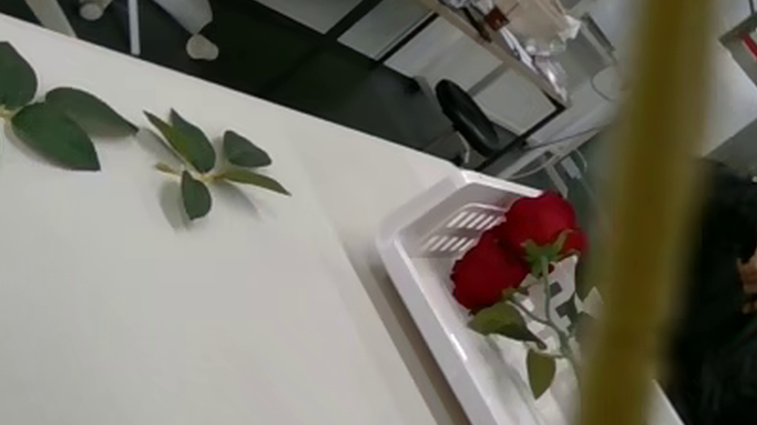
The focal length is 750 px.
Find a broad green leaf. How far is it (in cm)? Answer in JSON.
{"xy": [12, 80], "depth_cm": 43.6}
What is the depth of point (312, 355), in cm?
52.8
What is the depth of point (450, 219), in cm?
71.7
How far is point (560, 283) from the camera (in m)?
0.855
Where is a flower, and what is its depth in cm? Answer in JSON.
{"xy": [486, 270], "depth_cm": 75.9}
